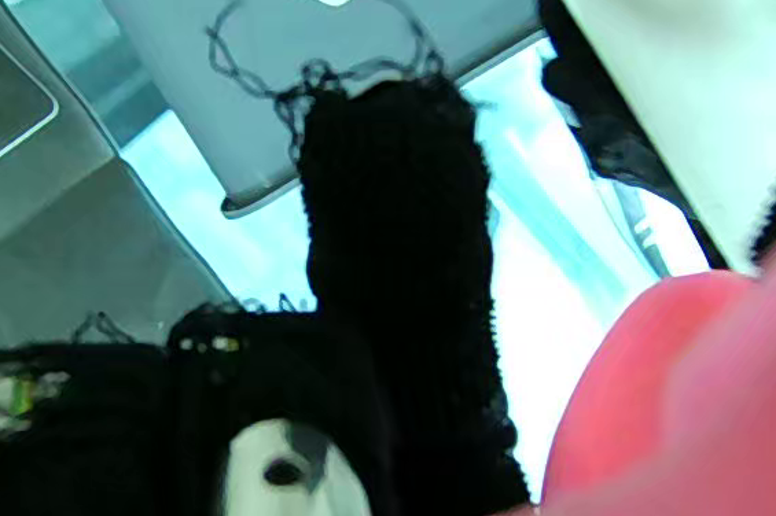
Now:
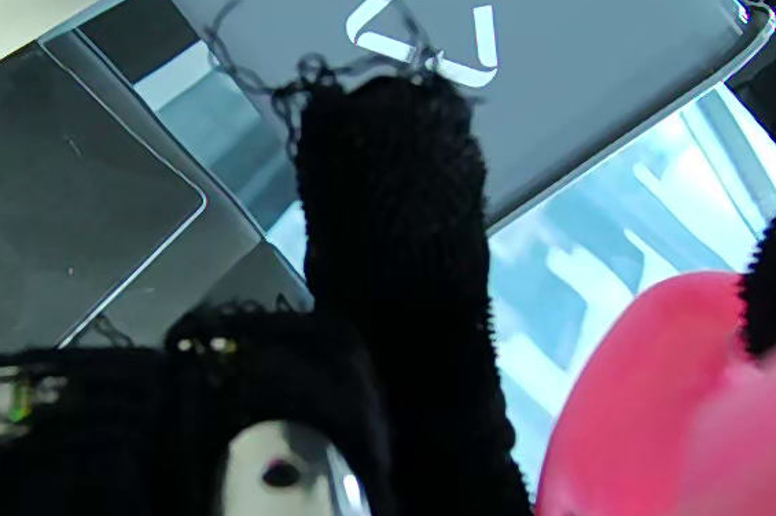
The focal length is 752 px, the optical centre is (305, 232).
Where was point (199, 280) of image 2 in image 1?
[42, 190]
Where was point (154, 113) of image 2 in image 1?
[8, 8]
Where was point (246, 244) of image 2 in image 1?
[98, 159]
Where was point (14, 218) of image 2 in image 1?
out of view
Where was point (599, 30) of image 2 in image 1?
out of view
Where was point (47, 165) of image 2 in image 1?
out of view
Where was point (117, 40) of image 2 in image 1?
out of view
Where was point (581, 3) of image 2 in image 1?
out of view
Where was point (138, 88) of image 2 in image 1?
out of view
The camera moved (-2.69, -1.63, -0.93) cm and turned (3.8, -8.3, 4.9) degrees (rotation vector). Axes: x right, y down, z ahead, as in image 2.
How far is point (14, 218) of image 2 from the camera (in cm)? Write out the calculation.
In image 1: out of view, so can't triangulate
Depth by eye: about 47.8 cm
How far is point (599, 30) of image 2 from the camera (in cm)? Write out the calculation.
In image 1: out of view, so can't triangulate
Depth by eye: about 34.2 cm
